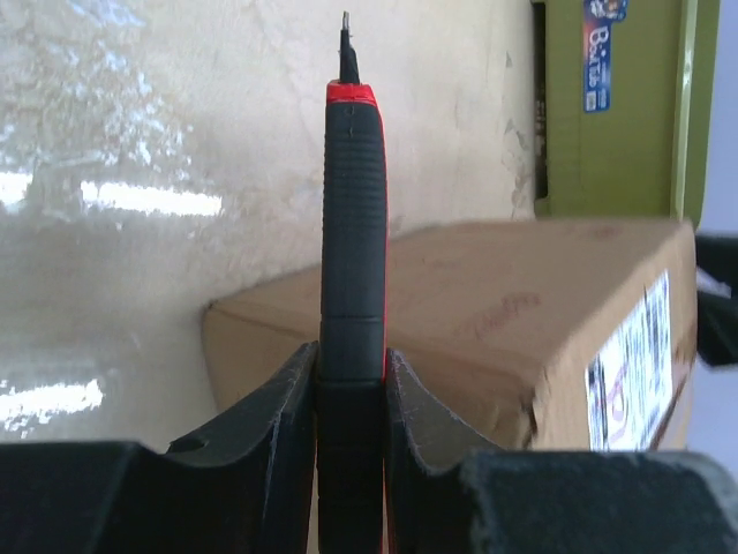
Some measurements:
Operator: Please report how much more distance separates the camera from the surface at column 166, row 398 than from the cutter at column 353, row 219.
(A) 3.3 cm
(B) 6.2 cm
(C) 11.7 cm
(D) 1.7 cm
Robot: C
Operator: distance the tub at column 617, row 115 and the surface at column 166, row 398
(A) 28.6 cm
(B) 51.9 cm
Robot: B
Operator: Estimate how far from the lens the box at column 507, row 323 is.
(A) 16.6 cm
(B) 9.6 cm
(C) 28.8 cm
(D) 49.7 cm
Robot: A
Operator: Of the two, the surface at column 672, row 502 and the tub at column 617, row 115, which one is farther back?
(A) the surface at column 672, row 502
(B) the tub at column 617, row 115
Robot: B
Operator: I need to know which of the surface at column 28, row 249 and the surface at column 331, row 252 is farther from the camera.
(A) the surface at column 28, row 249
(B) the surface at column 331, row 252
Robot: A
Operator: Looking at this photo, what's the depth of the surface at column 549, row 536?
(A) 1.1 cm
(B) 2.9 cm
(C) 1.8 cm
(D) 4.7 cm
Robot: B
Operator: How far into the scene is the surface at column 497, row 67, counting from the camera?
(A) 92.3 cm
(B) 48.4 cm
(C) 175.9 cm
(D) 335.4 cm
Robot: B
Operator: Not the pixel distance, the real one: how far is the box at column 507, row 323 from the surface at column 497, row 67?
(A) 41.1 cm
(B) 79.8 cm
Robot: A
